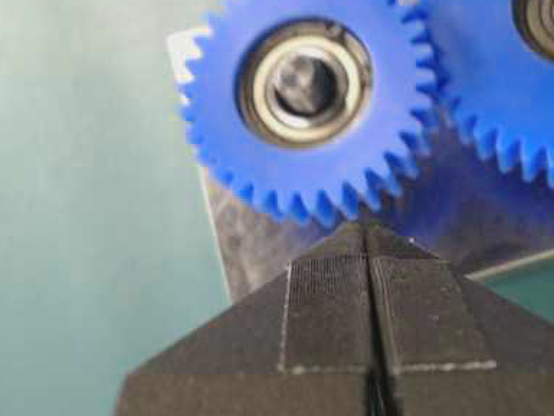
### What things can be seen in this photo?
Two blue gears with round metal centres, a grey metal plate and a pair of dark gripper fingers are in view.

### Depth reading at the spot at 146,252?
Approx. 0.300 meters

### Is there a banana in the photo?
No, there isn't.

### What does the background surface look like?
It is a plain, smooth surface in a pale greenish-teal colour.

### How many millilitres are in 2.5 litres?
2,500 millilitres

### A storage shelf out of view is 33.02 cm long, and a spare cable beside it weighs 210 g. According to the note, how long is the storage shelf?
The storage shelf is 33.02 cm long.

